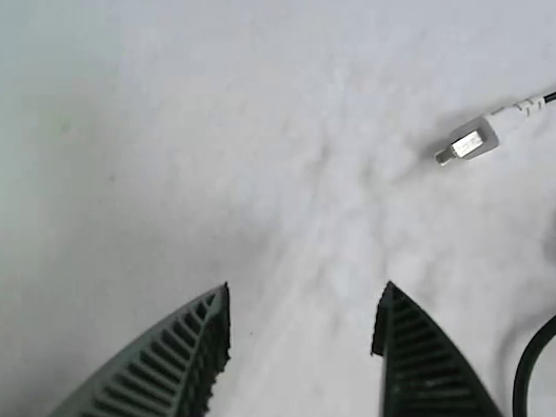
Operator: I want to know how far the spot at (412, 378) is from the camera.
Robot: 98 millimetres.
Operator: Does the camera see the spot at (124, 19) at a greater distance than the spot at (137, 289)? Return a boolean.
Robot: True
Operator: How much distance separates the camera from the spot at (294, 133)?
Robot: 184 millimetres.
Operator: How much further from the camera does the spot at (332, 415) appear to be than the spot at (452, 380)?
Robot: 60 millimetres.
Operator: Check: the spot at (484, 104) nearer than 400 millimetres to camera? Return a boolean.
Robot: True
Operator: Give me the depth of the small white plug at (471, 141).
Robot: 170 millimetres.
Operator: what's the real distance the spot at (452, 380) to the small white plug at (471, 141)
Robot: 98 millimetres.
